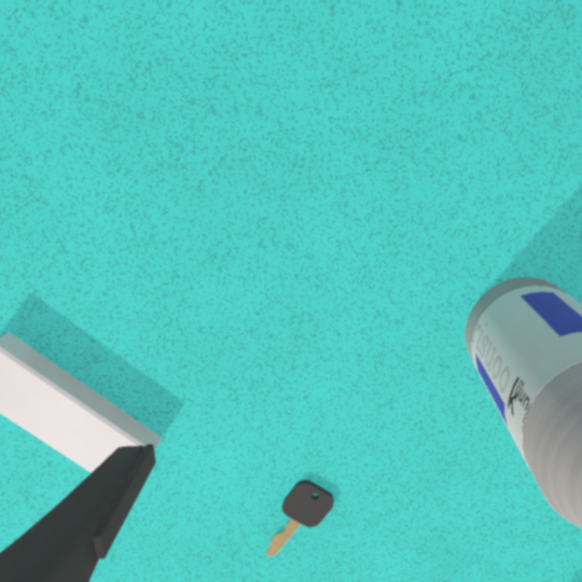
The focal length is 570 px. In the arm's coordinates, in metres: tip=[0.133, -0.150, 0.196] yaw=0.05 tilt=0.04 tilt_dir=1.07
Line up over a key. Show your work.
Key: pixel (302, 511)
Where the gripper would land: (370, 247)
Gap right in the picture ≈ -0.039 m
Gap up in the picture ≈ -0.141 m
Picture right, in the arm's axes = (cos(yaw), sin(yaw)) = (cos(0.05), sin(0.05)) = (0.999, 0.050)
Picture up, in the arm's axes = (-sin(yaw), cos(yaw)) = (-0.050, 0.999)
Move = gap right * picture right + gap up * picture up = -0.039 * (0.999, 0.050) + (-0.141) * (-0.050, 0.999) = (-0.032, -0.143) m
Goal = tip + move = (0.133, -0.150) + (-0.032, -0.143) = (0.101, -0.293) m
Length of the move = sqrt((-0.032)^2 + (-0.143)^2) = 0.147 m
Already lined up (within 0.02 m)? 0.147 >= 0.02, so no
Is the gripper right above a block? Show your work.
Block: pixel (53, 404)
Where the gripper would land: (370, 247)
Gap right in the picture ≈ -0.151 m
Gap up in the picture ≈ -0.068 m
Picture right, in the arm's axes = (cos(yaw), sin(yaw)) = (cos(0.05), sin(0.05)) = (0.999, 0.050)
Picture up, in the arm's axes = (-sin(yaw), cos(yaw)) = (-0.050, 0.999)
Move = gap right * picture right + gap up * picture up = -0.151 * (0.999, 0.050) + (-0.068) * (-0.050, 0.999) = (-0.147, -0.075) m
Goal = tip + move = (0.133, -0.150) + (-0.147, -0.075) = (-0.014, -0.225) m
Length of the move = sqrt((-0.147)^2 + (-0.075)^2) = 0.165 m
Lined up (within 0.02 m)? 0.165 >= 0.02, so no
